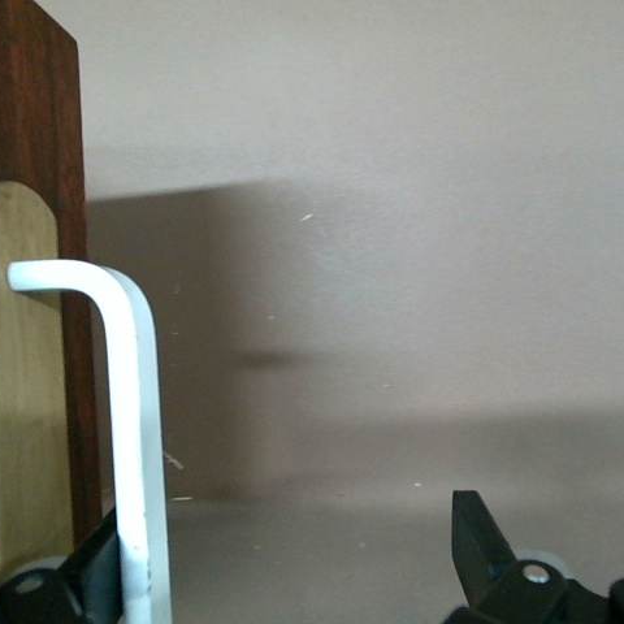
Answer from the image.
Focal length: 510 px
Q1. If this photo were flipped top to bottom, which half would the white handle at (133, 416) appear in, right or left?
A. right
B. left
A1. B.

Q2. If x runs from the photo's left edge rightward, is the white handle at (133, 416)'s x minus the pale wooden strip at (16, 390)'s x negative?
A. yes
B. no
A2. B.

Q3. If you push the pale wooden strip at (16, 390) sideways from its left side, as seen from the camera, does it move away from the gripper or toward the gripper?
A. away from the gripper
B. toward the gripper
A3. B.

